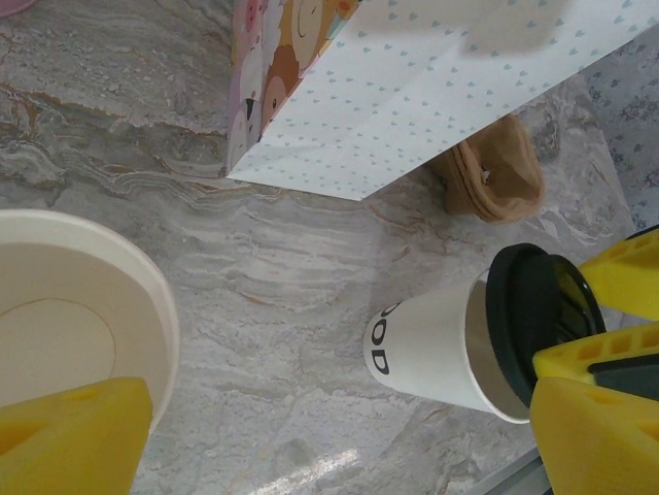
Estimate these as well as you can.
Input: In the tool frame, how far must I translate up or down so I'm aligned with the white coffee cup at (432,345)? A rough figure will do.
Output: 8 cm down
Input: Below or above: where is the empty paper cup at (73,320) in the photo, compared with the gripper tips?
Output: Above
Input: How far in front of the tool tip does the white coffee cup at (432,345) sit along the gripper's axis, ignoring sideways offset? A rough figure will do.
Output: 11 cm
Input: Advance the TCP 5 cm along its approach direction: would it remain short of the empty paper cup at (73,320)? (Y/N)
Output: Y
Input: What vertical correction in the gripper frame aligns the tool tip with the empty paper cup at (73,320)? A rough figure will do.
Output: 5 cm down
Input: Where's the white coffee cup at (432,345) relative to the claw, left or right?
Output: Right
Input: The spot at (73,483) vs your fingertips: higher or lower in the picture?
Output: Lower
